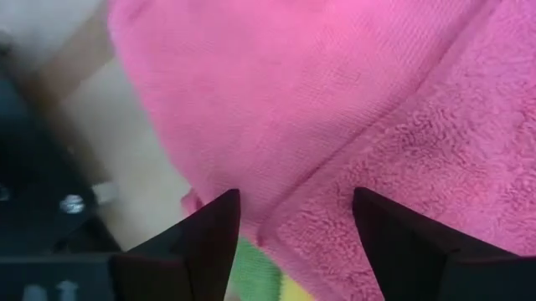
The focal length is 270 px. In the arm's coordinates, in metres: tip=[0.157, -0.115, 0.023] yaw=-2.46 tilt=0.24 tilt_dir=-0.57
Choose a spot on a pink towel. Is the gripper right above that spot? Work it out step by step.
Pink towel: at (315, 97)
Spot straight below the gripper: (295, 196)
Offset right in the picture ≈ 0.008 m
Offset up in the picture ≈ 0.041 m
Picture right, in the arm's axes = (cos(yaw), sin(yaw)) = (cos(-2.46), sin(-2.46)) = (-0.777, -0.630)
Picture up, in the arm's axes = (-sin(yaw), cos(yaw)) = (0.630, -0.777)
Move = offset right × picture right + offset up × picture up = 0.008 × (-0.777, -0.630) + 0.041 × (0.630, -0.777) = (0.020, -0.037) m
New position = tip + move = (0.157, -0.115) + (0.020, -0.037) = (0.177, -0.152) m
Length of the move = √(0.020² + (-0.037)²) = 0.042 m
Lined up (within 0.02 m)? 0.042 ≥ 0.02, so no
